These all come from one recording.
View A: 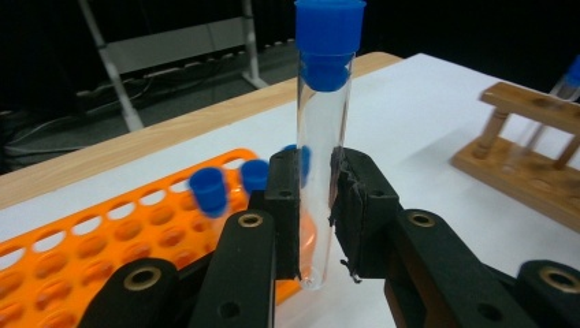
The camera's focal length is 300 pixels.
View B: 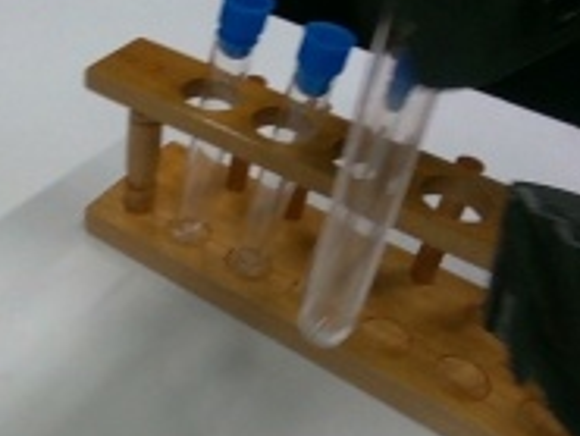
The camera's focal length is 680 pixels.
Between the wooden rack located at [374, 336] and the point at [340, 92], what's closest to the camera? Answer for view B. wooden rack located at [374, 336]
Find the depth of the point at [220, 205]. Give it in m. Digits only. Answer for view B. 0.31
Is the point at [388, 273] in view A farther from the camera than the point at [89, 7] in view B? no
